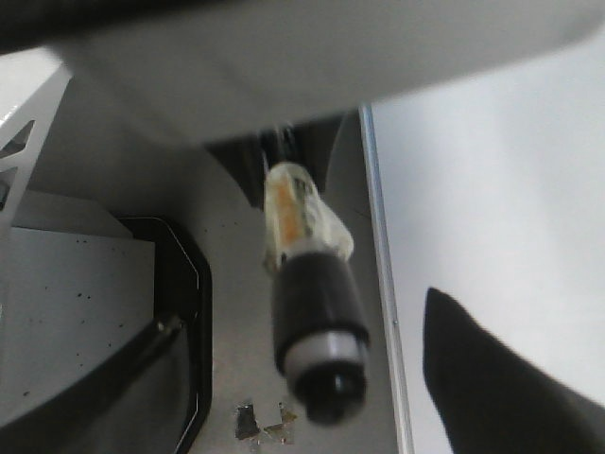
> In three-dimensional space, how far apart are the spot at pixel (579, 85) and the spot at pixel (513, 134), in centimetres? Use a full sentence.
Measured point to point, the spot at pixel (579, 85) and the spot at pixel (513, 134) are 5.3 centimetres apart.
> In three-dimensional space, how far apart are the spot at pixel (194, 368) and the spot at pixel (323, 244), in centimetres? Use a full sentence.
Measured point to point, the spot at pixel (194, 368) and the spot at pixel (323, 244) are 89.2 centimetres apart.
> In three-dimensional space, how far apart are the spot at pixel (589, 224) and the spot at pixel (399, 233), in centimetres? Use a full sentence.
Measured point to point, the spot at pixel (589, 224) and the spot at pixel (399, 233) are 16.5 centimetres apart.
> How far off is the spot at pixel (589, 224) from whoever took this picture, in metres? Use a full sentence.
Relative to the camera, the spot at pixel (589, 224) sits at a depth of 0.305 metres.
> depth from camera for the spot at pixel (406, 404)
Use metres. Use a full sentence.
The spot at pixel (406, 404) is at a depth of 0.416 metres.
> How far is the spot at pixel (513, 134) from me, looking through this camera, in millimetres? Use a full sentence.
Seen from the camera, the spot at pixel (513, 134) lies at a depth of 353 millimetres.
